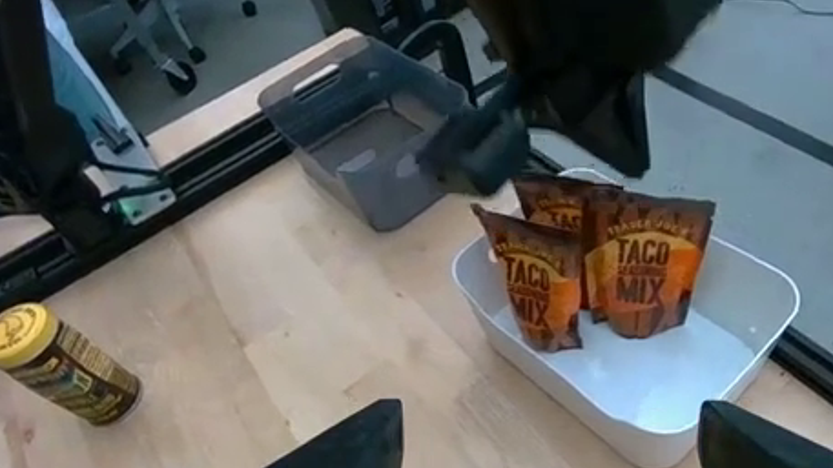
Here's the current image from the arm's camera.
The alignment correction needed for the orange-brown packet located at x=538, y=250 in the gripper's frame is 1.6 cm to the right and 3.4 cm down.
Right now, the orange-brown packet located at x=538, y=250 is 26.7 cm from the gripper tips.
